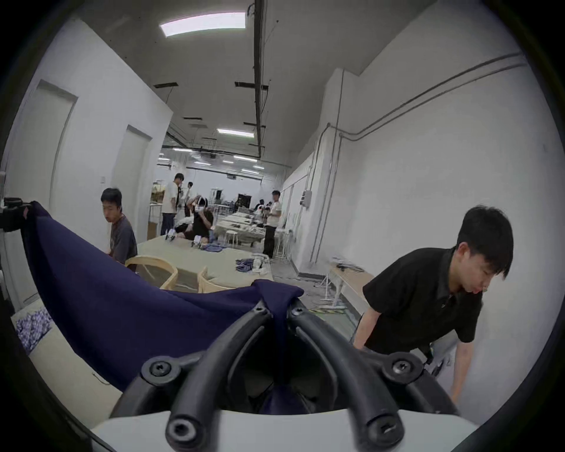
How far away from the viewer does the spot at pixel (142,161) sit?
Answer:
231.2 centimeters
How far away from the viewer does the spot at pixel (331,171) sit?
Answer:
324.5 centimeters
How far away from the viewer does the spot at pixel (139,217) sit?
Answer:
258.7 centimeters
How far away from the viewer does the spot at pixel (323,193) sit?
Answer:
332.2 centimeters
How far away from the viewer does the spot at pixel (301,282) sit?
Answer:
323.9 centimeters
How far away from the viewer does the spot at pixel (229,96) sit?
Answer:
473.7 centimeters
